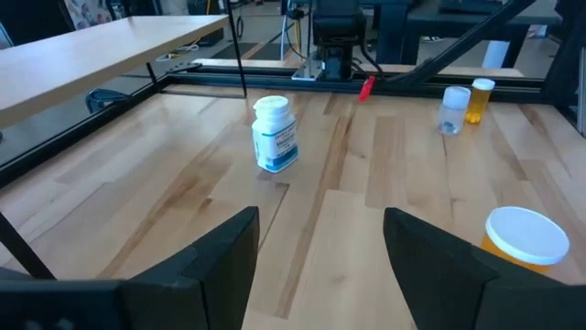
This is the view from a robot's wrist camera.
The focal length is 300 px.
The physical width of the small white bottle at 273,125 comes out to 50 millimeters.
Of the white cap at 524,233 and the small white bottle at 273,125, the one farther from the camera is the small white bottle.
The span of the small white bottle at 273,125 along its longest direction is 91 millimeters.
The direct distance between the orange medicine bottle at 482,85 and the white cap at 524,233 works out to 289 millimeters.
